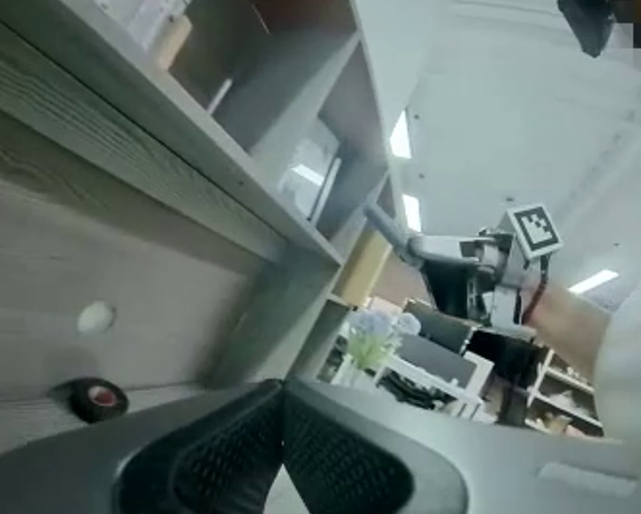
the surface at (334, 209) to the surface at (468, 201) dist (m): 3.73
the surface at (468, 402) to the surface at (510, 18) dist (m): 2.82
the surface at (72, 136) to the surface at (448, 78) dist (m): 2.63
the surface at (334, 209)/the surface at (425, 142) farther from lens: surface at (425, 142)
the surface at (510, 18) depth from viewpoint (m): 1.34
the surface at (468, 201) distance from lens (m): 3.70
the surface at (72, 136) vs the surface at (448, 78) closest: surface at (72, 136)
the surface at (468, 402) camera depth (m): 2.28
